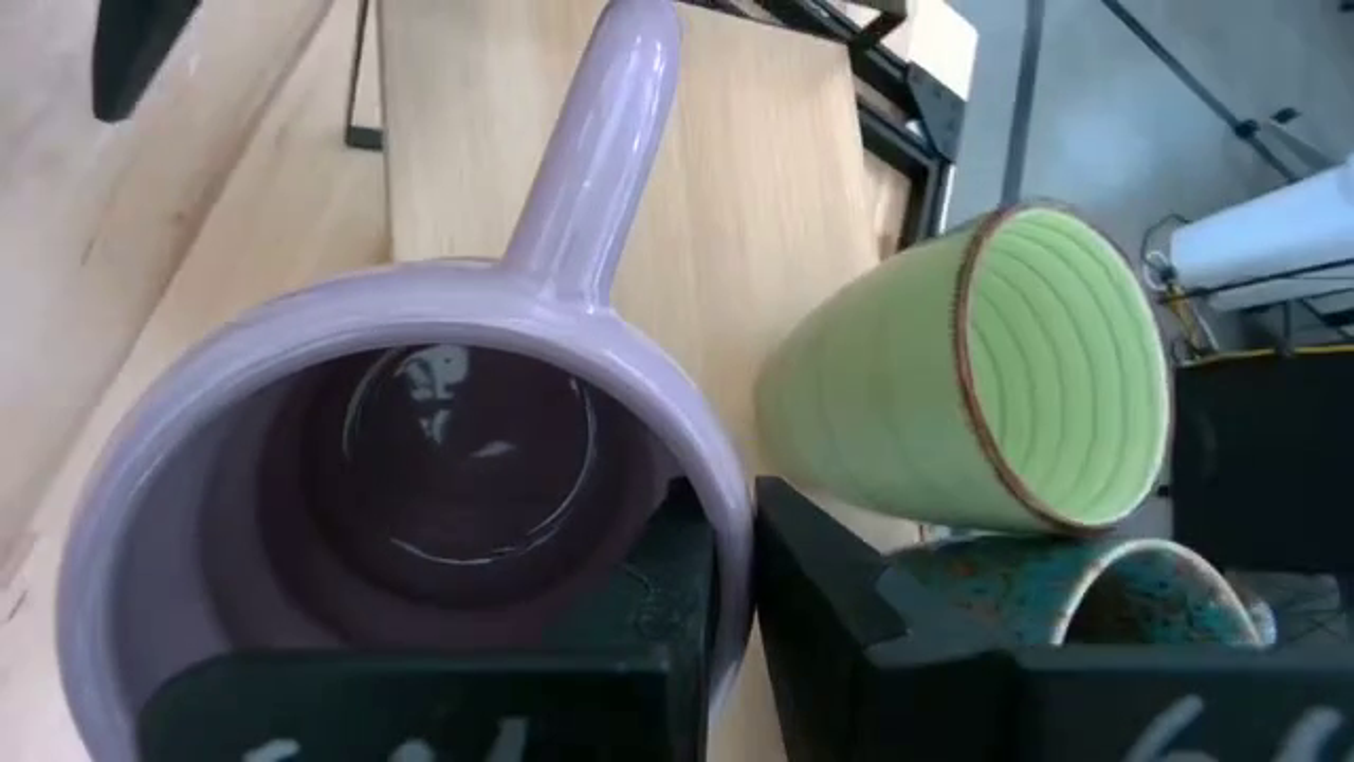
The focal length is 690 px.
To bring the speckled mug at 1008,591 to the horizontal middle of the image, push it to the left.
If the robot picked up the purple ribbed mug at 383,473, it would carry it to the speckled mug at 1008,591 by moving it to the right in the frame.
Carrying the purple ribbed mug at 383,473 to the green mug at 965,394 means a horizontal move to the right in the frame.
Looking at the image, the speckled mug at 1008,591 is positioned relative to the green mug at 965,394 in this vertical direction: down.
The purple ribbed mug at 383,473 is the target; the vertical direction the speckled mug at 1008,591 needs to travel in the image is up.
